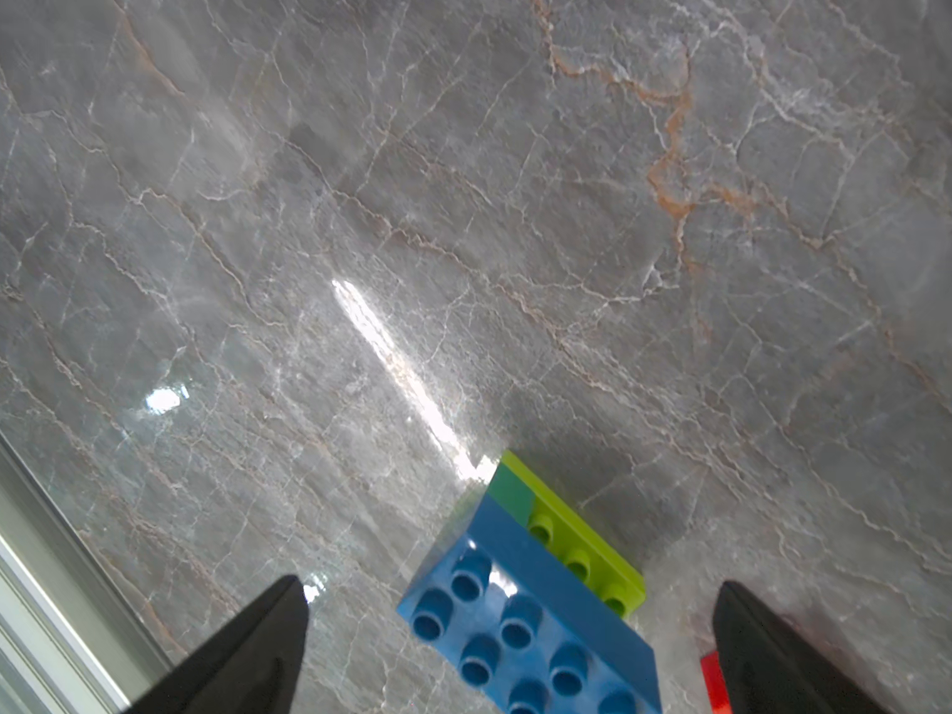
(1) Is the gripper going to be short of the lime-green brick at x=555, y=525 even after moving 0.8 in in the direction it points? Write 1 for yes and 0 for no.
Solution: 1
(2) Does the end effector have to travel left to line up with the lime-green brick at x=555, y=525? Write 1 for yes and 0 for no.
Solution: 0
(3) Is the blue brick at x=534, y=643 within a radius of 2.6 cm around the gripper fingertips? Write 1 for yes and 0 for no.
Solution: 1
